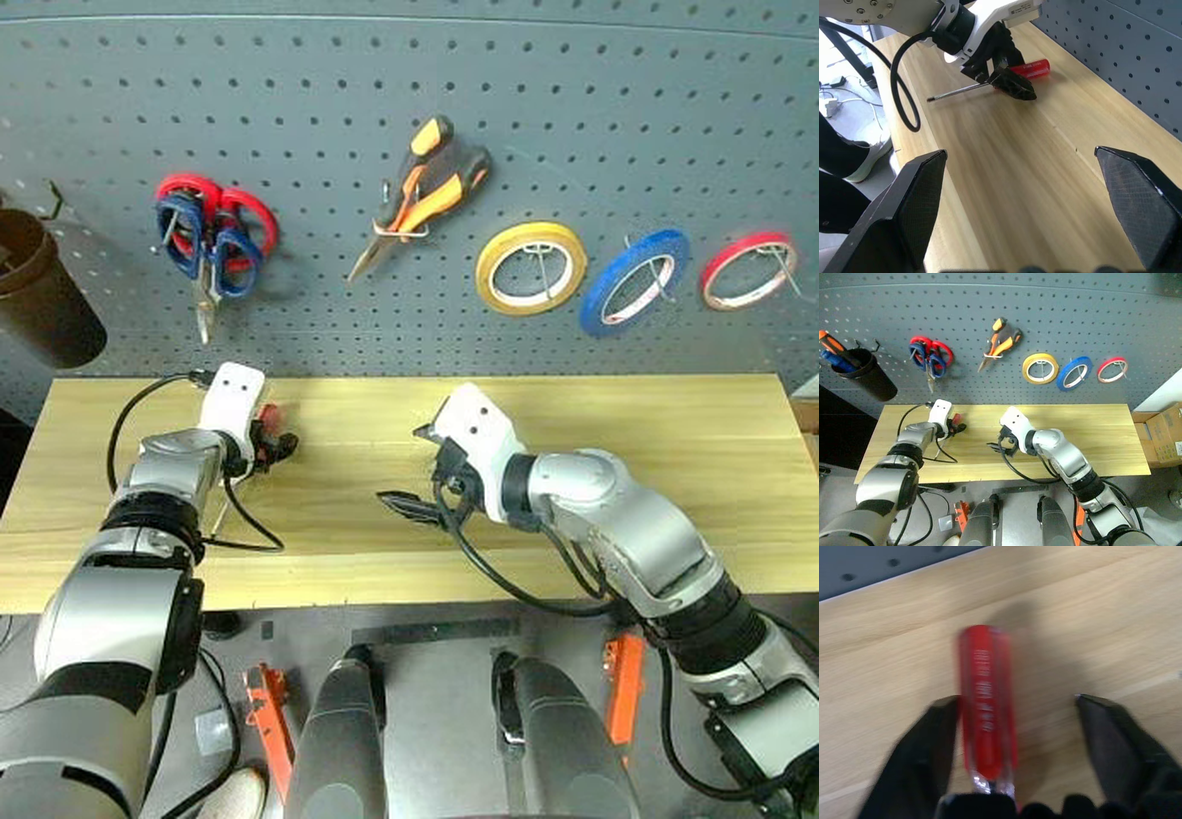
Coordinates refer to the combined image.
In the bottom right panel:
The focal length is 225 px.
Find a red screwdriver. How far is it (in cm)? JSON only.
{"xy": [986, 717], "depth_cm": 9.1}
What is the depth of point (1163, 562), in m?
0.116
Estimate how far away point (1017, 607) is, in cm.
11.7
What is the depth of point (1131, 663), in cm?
11.0
